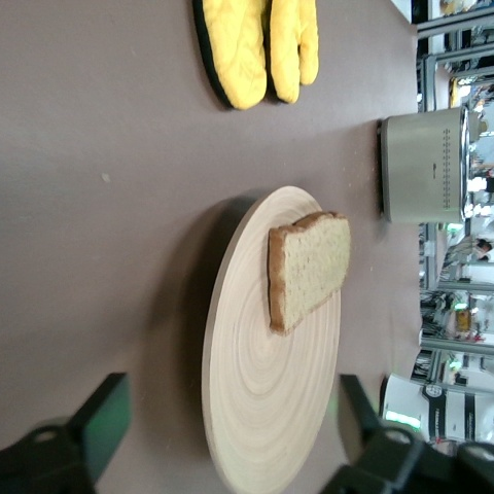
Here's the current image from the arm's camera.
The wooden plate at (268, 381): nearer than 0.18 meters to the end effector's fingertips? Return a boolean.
False
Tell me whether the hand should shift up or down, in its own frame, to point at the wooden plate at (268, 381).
Down
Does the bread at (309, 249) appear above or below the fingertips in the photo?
Above
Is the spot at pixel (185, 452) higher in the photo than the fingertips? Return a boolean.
False
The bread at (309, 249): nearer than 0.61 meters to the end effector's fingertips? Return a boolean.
True
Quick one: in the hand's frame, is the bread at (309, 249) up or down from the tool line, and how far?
0.041 meters up
